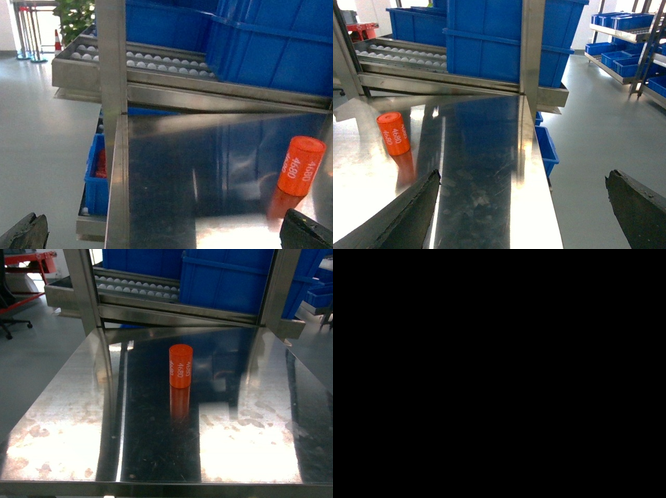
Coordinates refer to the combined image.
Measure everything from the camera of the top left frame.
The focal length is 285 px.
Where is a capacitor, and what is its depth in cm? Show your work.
Location: (300, 165)
Endpoints: (291, 194), (310, 137)
Span in the image = sqrt((310 - 291)^2 + (194 - 137)^2) = 60 px
Actual span: about 9.3 cm
Depth = focal length * actual span / span in the image = 285 * 9.3 / 60 = 44.2 cm
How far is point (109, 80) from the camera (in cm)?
68.9
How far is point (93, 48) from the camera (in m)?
1.059
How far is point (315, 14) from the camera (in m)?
0.719
